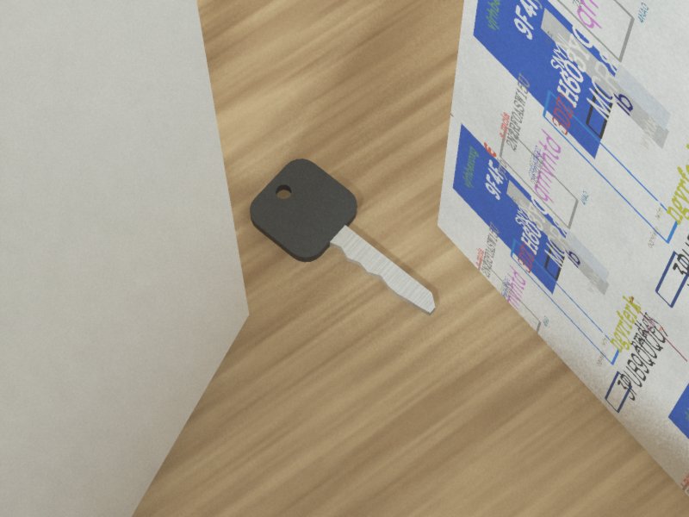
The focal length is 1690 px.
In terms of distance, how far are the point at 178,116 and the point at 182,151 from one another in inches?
0.48

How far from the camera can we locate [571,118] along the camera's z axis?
1.048 feet

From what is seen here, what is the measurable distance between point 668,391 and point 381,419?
75 millimetres

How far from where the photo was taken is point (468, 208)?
40.1 centimetres

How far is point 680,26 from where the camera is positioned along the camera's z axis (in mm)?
264

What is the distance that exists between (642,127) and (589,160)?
0.029 meters

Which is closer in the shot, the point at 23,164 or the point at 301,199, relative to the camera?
the point at 23,164

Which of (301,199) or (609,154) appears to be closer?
(609,154)

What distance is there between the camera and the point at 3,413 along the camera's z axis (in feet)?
0.922

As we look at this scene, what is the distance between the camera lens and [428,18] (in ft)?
1.483

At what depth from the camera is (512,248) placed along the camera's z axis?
393 mm

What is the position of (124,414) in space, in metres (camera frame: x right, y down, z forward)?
(-0.046, 0.033, 0.352)

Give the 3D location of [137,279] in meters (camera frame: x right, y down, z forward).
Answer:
(-0.039, 0.004, 0.317)

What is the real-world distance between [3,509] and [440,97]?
0.607 feet

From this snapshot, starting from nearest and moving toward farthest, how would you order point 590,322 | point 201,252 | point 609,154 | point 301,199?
point 609,154, point 201,252, point 590,322, point 301,199

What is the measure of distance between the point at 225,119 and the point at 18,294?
0.185 meters

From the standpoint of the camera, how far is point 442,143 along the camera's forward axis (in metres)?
0.438

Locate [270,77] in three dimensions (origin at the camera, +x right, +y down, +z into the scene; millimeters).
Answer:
(-19, -48, 446)

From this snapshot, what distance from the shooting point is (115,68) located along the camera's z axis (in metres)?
0.257

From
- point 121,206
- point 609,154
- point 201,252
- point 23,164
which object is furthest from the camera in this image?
point 201,252

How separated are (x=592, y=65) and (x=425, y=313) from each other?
133 mm

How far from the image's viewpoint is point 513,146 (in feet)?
1.156

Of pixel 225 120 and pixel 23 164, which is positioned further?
pixel 225 120
